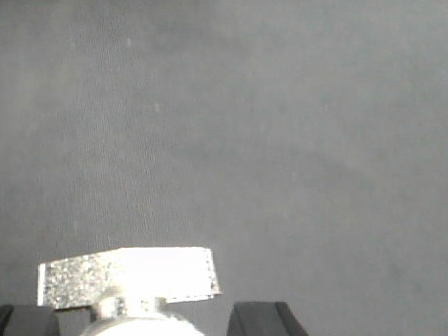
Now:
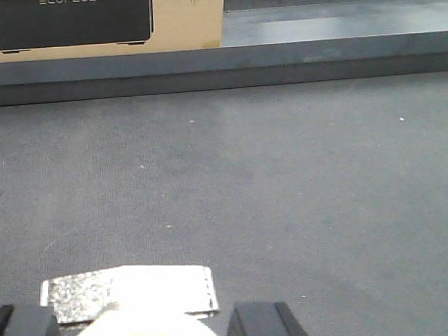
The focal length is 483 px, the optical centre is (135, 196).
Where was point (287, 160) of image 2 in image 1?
[286, 34]
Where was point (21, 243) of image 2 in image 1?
[2, 124]
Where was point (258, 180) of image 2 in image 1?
[254, 57]
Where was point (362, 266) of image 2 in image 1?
[356, 146]
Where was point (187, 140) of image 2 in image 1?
[179, 12]
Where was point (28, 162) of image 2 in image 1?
[5, 37]
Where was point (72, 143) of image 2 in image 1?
[52, 16]
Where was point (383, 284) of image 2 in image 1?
[376, 163]
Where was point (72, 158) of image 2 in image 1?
[52, 32]
